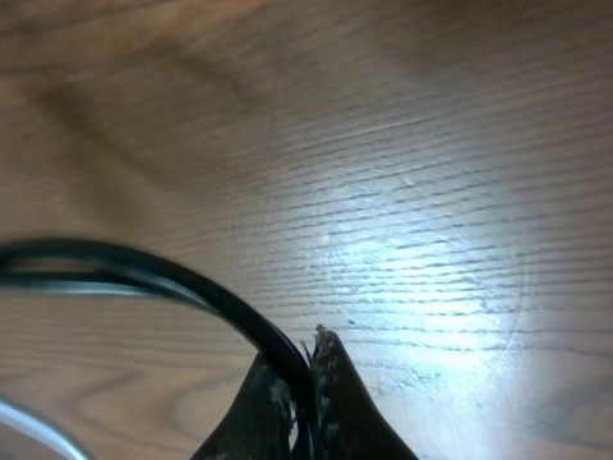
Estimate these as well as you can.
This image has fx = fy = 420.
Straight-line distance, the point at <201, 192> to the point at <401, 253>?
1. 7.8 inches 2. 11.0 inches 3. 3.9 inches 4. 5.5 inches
3. 3.9 inches
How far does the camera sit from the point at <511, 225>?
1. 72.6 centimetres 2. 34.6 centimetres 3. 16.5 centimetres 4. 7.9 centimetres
3. 16.5 centimetres
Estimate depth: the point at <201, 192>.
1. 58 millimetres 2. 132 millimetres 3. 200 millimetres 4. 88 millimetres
3. 200 millimetres
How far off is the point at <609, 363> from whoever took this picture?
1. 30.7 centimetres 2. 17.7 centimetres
2. 17.7 centimetres
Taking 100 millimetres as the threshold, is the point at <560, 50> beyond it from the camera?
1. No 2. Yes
2. Yes
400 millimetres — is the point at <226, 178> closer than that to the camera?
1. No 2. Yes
2. Yes
